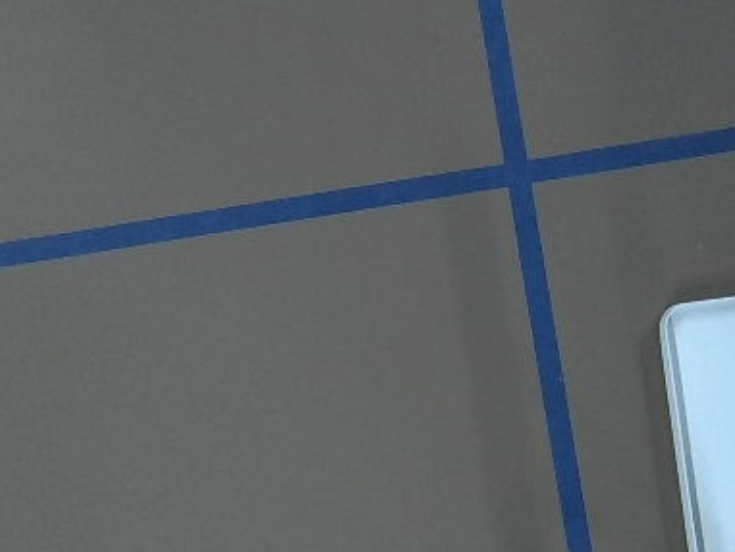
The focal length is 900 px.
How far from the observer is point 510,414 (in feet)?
1.24

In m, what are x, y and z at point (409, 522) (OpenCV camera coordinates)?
(0.018, 0.104, 0.378)

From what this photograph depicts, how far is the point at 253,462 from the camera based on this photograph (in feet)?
1.25

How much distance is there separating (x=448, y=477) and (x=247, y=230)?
135mm

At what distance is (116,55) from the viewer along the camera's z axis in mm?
387

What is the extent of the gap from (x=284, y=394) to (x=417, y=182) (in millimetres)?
106

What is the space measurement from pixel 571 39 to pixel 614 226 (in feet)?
0.27

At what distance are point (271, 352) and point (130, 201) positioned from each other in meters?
0.09

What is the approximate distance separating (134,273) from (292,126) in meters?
0.09

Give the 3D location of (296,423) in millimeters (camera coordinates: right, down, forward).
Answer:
(-30, 63, 380)

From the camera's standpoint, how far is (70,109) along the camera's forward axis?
0.39 meters

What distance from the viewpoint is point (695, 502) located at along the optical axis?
37.3cm

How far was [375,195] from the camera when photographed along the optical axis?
38.3 centimetres

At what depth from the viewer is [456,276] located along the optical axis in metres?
0.38

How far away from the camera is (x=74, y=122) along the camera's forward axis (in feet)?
1.27

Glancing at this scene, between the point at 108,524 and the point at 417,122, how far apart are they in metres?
0.21

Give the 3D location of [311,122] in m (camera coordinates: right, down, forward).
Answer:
(-0.024, -0.065, 0.385)

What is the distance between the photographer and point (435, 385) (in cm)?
38.0
